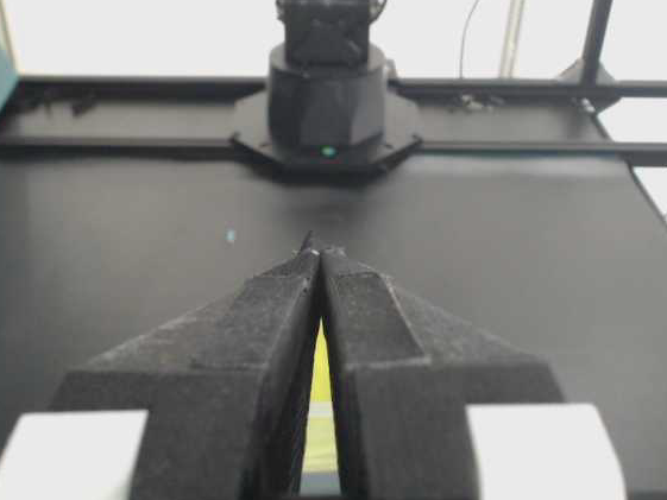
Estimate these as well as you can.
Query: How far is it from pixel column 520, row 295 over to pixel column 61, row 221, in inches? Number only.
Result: 17.2
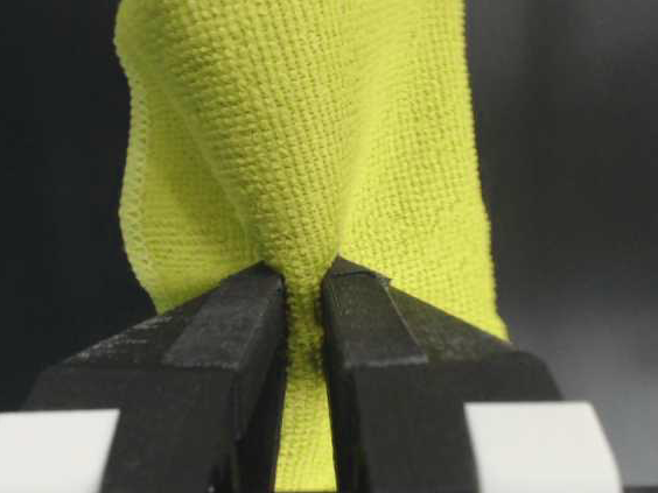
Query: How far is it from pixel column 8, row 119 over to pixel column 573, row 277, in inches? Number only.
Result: 10.6
